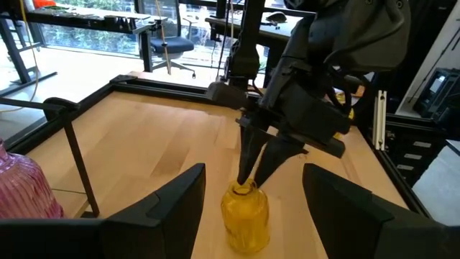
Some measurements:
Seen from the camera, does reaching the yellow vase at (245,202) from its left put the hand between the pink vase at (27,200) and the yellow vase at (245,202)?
yes
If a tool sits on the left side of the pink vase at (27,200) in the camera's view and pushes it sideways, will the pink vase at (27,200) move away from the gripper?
no
